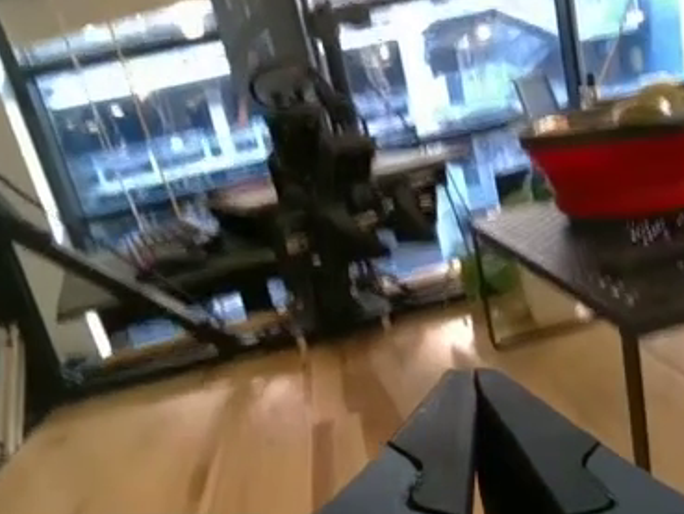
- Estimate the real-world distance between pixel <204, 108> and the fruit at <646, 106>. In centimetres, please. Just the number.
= 346.3
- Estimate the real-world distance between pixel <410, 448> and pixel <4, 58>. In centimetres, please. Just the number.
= 405.7
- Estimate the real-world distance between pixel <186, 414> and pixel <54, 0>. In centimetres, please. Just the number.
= 354.8
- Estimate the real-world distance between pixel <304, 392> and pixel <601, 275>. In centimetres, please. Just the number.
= 36.7
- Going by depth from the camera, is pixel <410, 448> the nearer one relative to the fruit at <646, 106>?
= yes
